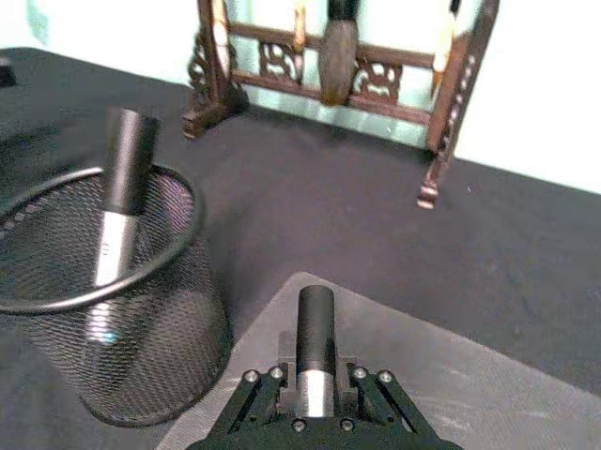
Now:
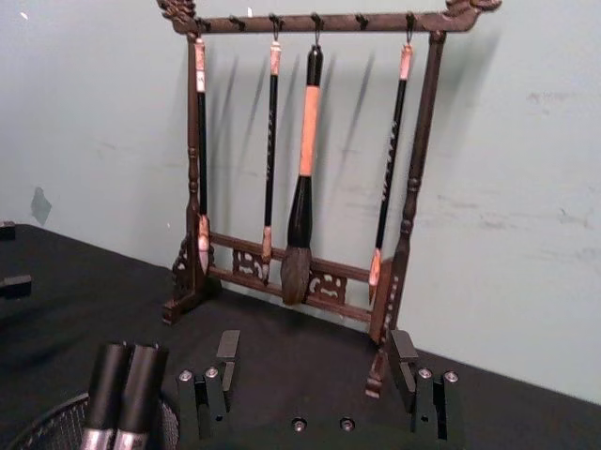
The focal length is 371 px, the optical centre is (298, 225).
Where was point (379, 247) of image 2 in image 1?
[455, 12]
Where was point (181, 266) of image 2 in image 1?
[198, 69]
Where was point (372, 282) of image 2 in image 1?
[438, 67]
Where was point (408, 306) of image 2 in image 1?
[476, 109]
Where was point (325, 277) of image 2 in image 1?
[374, 68]
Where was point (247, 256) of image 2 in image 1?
[276, 49]
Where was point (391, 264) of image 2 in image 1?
[467, 39]
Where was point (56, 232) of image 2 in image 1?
[62, 55]
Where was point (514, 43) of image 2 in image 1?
out of view
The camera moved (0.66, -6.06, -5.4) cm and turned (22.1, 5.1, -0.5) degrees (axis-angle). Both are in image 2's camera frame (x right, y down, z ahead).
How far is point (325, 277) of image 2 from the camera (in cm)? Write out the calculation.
Match in image 1: (374, 68)
Lens distortion: small
Without the rotation = (374, 68) rotated by (-22.1, -5.1, 0.5) degrees = (336, 221)
Shift in y = 221 - 277 = -56 px
Pixels from centre = 221 - 225 = -4 px
Depth = (focal length * move down - pixels from centre * move ahead) / shift = (371 * (-6.06) - (-4) * (-5.4)) / (-56) = (-2248.26 - 21.6) / (-56) = -2269.86 / (-56) = 40.5 cm
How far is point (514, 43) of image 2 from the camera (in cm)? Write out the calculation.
Match in image 1: out of view, so can't triangulate
Depth by eye ~ 31.3 cm
